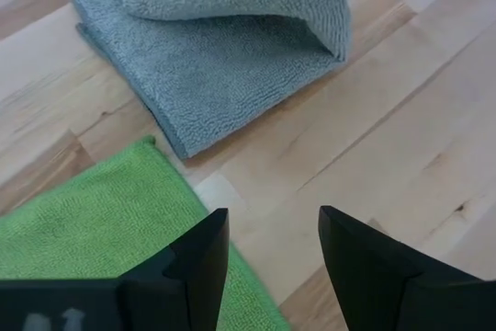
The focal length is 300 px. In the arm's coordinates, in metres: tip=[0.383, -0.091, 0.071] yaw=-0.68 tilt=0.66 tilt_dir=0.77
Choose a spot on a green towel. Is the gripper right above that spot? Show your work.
Green towel: pixel (96, 224)
Where the gripper would land: (251, 237)
Offset right in the picture ≈ -0.093 m
Offset up in the picture ≈ 0.007 m
Picture right, in the arm's axes = (cos(yaw), sin(yaw)) = (cos(-0.68), sin(-0.68)) = (0.778, -0.629)
Picture up, in the arm's axes = (-sin(yaw), cos(yaw)) = (0.629, 0.778)
Move = offset right * picture right + offset up * picture up = -0.093 * (0.778, -0.629) + 0.007 * (0.629, 0.778) = (-0.068, 0.064) m
New position = tip + move = (0.383, -0.091) + (-0.068, 0.064) = (0.315, -0.027) m
Distance to move = sqrt((-0.068)^2 + 0.064^2) = 0.093 m
Lined up (within 0.02 m)? 0.093 >= 0.02, so no
